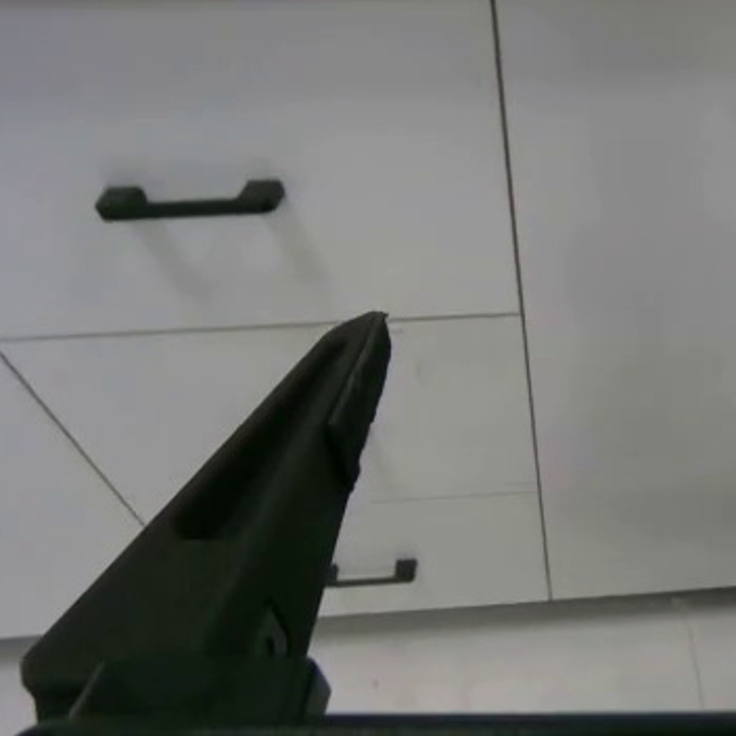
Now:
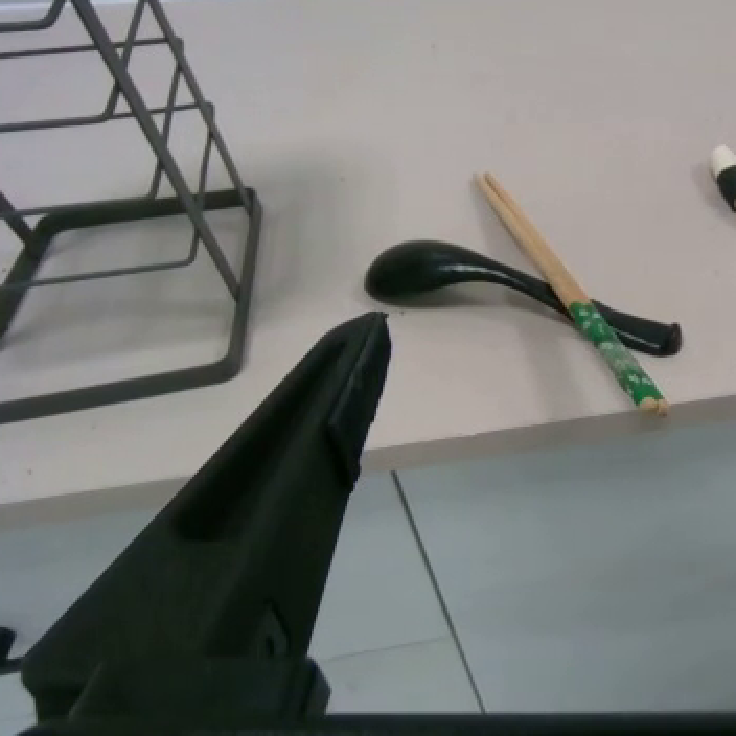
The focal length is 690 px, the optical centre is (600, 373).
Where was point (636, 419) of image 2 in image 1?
out of view
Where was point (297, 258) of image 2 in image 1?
out of view
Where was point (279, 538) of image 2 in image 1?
on the gripper
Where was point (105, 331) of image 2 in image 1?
out of view
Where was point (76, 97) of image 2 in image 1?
out of view
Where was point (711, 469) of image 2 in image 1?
out of view
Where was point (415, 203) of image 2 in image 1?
out of view
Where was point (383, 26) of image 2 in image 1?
out of view
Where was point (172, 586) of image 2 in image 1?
on the gripper
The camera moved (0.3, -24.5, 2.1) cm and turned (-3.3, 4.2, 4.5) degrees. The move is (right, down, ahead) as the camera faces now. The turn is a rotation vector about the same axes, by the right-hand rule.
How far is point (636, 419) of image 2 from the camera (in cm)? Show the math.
Same point in image 1: out of view, so can't triangulate
Depth by eye ≈ 29.6 cm
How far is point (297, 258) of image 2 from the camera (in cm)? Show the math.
Same point in image 1: out of view, so can't triangulate
Depth by eye ≈ 37.0 cm
